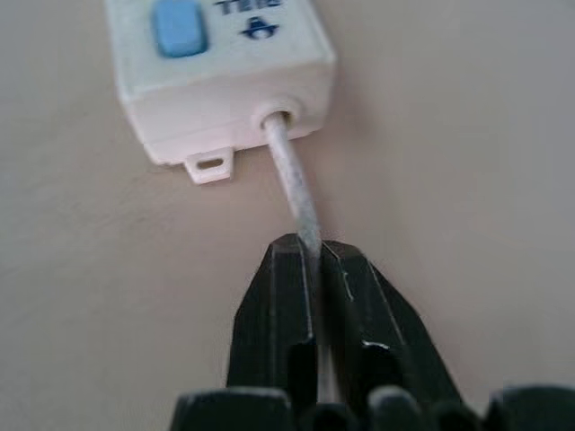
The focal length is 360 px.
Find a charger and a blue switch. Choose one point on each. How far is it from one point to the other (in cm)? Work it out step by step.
Charger: pixel (207, 67), depth ≈ 9.9 cm
Blue switch: pixel (176, 18), depth ≈ 10.2 cm
Gap across the image ≈ 1.9 cm
Depth gap = 10.2 − 9.9 = 0.3 cm
Straight-line distance = √(gap across the image² + depth gap²) = √(1.9² + 0.3²) = 1.9 cm
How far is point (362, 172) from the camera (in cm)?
12.2
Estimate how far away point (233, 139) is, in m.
0.116
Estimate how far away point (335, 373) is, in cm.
7.3
